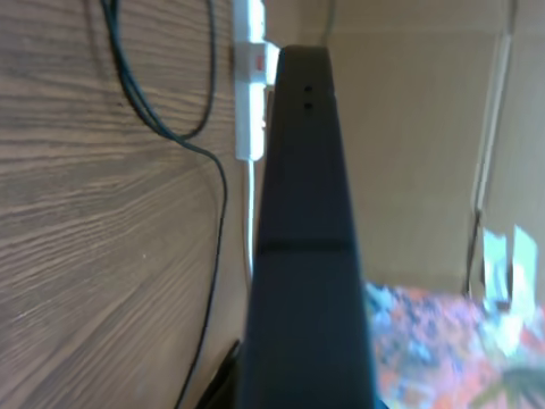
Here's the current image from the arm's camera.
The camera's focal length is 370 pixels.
true distance point column 111, row 55 to point column 436, row 377 (cm): 102.0
nearest to cam (point column 157, row 244|point column 436, row 377): point column 157, row 244
true distance point column 24, row 58 to point column 135, row 303 (cm): 19.8
est. distance point column 207, row 282 to point column 157, row 244 (cm): 12.8
farther one between point column 24, row 58 and point column 111, row 55: point column 111, row 55
